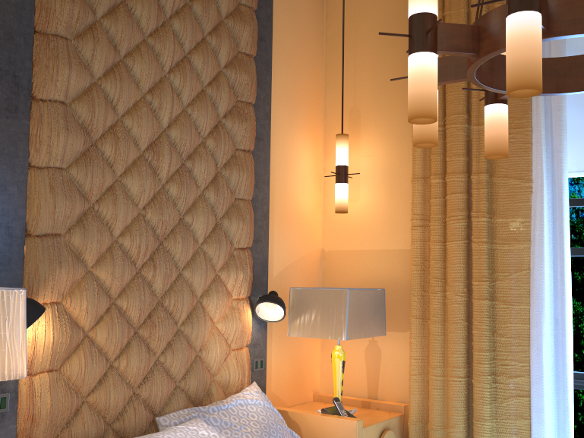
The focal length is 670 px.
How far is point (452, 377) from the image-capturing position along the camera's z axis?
394 centimetres

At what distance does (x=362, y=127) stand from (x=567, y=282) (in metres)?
1.73

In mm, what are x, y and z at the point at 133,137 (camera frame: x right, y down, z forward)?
(-781, -403, 3325)

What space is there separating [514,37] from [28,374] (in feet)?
7.49

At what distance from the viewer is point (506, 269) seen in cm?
390

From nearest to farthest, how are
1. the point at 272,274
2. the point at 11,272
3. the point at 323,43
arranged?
the point at 11,272, the point at 272,274, the point at 323,43

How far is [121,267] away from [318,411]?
163cm

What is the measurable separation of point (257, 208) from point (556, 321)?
185cm

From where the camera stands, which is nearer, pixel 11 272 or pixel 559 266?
pixel 11 272

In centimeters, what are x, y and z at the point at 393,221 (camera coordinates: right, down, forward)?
(68, 2, 452)

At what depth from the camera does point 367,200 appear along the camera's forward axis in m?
4.65

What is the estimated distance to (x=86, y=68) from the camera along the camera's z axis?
3103 millimetres

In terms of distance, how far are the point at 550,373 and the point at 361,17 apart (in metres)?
2.70

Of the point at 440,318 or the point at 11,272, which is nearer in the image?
the point at 11,272

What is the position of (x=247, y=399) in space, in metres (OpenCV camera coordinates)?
(-0.24, 0.99, 3.66)

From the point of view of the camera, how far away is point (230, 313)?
385cm

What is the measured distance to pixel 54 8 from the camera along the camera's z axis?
295 cm

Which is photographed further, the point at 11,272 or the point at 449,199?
the point at 449,199

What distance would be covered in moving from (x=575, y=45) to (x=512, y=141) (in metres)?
0.79

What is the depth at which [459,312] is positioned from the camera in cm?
397

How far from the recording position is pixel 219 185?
3.80m

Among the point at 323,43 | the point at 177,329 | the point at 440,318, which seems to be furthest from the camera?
the point at 323,43

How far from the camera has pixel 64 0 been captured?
2.98 meters
